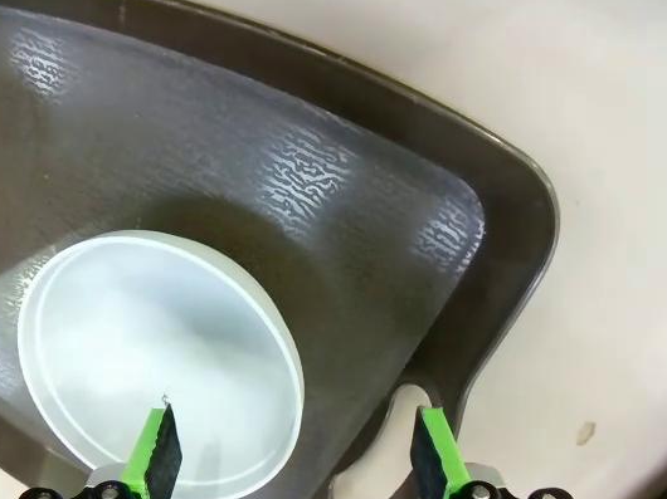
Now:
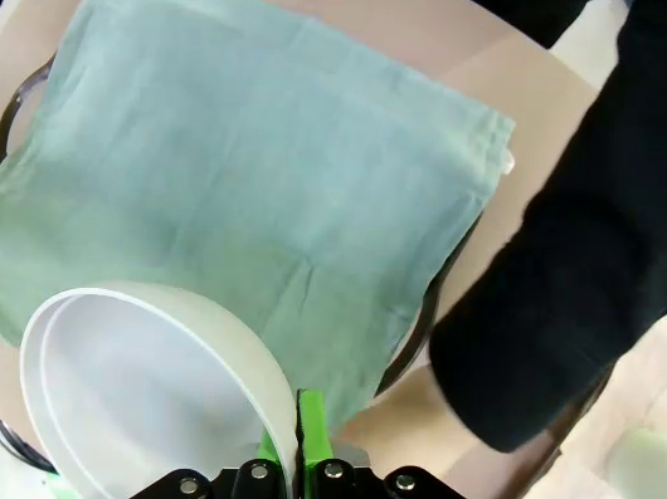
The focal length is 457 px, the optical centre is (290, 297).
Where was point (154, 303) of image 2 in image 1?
moved
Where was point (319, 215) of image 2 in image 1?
hidden
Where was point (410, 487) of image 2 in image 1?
on the gripper
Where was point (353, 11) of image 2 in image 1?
out of view
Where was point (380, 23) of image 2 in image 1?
out of view
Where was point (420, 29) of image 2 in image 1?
out of view
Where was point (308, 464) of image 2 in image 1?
on the gripper
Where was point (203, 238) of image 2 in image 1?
hidden
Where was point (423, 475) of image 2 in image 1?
on the gripper
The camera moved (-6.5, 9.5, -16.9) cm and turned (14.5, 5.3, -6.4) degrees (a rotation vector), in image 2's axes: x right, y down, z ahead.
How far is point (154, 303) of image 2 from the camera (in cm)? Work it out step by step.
Match in image 1: it moved, so can't triangulate
Estimated depth ≈ 11.6 cm
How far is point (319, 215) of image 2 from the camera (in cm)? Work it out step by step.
Match in image 1: hidden, so can't triangulate
Estimated depth ≈ 35.1 cm
